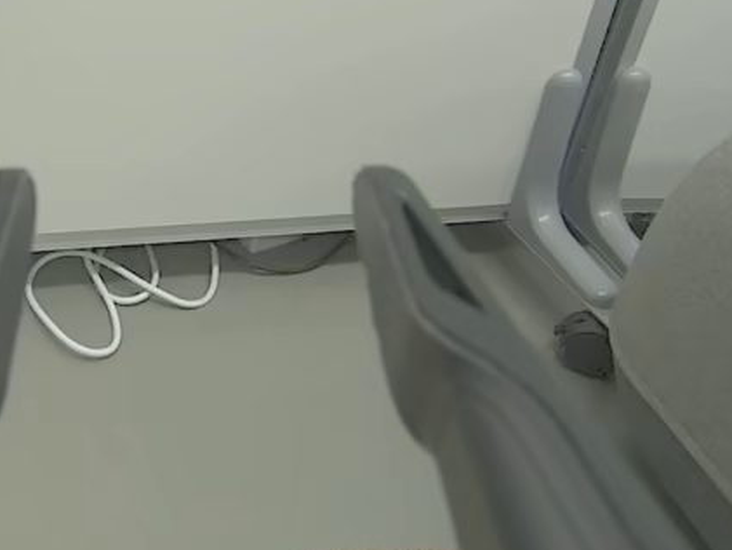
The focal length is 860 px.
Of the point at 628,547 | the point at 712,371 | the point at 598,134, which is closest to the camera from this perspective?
the point at 628,547

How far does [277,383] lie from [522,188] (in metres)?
0.354

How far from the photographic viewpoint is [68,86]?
69.5 cm

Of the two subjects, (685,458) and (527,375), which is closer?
(527,375)

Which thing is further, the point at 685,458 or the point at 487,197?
the point at 487,197

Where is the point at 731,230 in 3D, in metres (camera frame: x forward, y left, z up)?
(0.622, -0.243, 0.033)

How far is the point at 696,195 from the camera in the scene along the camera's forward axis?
2.167 feet

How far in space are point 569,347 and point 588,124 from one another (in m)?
0.237

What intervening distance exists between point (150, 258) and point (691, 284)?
513 mm

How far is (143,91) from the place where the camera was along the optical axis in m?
0.725

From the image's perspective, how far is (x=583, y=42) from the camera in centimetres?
87.3

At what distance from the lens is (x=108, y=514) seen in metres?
0.661

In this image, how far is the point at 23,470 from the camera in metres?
0.671

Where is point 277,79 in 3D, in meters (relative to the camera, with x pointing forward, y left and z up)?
(0.768, 0.080, 0.180)

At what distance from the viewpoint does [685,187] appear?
2.220ft

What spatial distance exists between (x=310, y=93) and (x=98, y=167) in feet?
0.694

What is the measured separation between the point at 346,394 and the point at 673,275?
0.981 ft

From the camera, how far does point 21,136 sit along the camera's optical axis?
70.9 cm

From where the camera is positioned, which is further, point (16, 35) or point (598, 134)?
point (598, 134)

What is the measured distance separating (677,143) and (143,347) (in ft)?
2.071

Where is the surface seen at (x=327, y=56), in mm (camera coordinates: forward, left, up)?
(774, 33, 201)

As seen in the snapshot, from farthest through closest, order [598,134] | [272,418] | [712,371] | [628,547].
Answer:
[598,134]
[272,418]
[712,371]
[628,547]

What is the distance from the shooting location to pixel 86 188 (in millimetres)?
766
